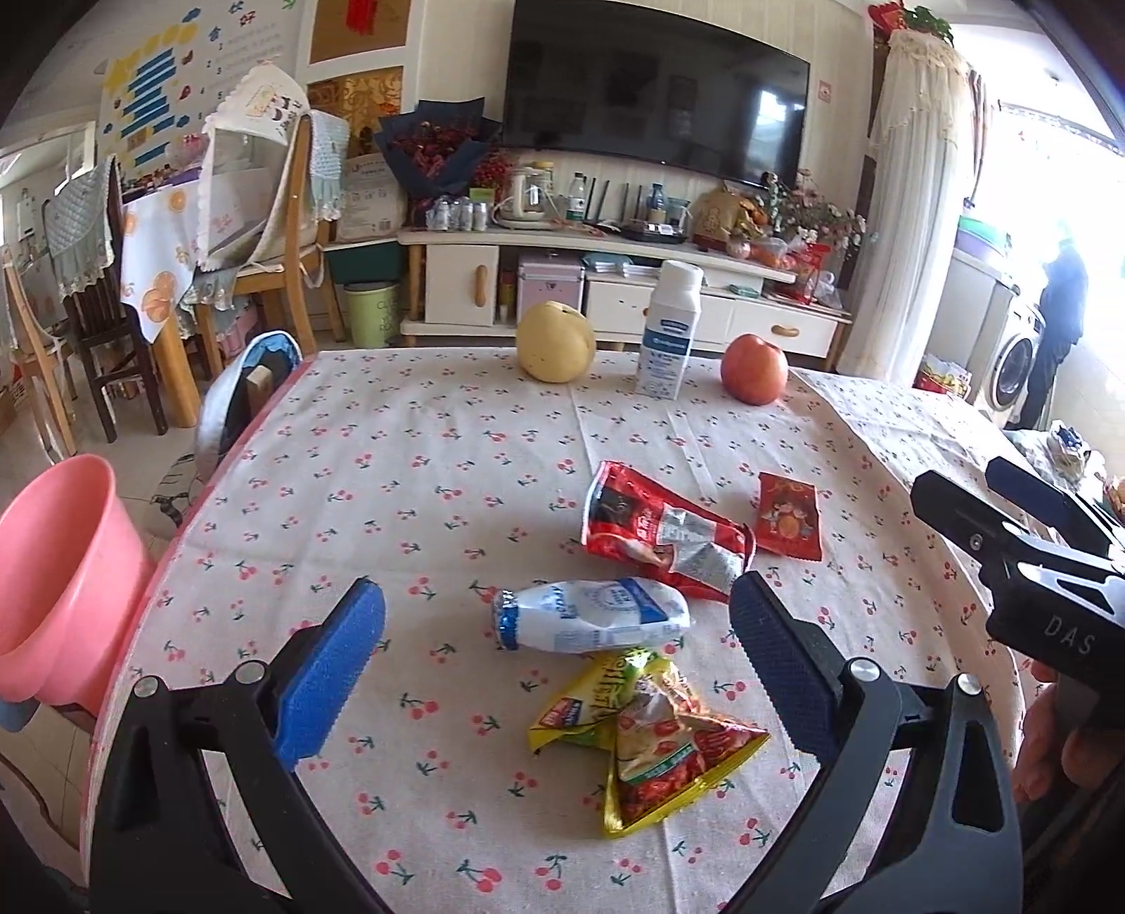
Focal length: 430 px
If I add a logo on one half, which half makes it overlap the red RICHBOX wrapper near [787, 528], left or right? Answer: right
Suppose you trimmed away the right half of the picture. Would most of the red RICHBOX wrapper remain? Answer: no
